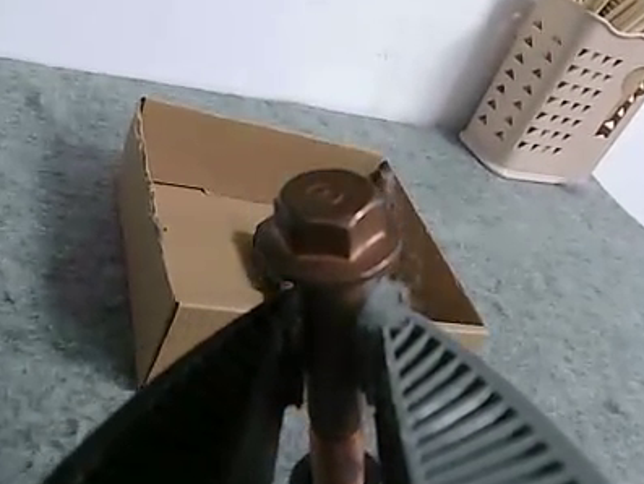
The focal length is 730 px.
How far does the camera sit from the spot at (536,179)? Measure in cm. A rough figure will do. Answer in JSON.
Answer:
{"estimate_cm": 68}
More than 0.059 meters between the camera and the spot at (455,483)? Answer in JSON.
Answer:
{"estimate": true}
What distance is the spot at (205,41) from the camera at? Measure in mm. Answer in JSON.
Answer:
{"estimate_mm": 511}
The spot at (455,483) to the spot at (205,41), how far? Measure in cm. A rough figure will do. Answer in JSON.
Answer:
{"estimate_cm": 46}
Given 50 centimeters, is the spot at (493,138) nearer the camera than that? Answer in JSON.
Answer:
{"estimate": false}
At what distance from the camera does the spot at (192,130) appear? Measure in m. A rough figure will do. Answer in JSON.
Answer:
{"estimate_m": 0.39}
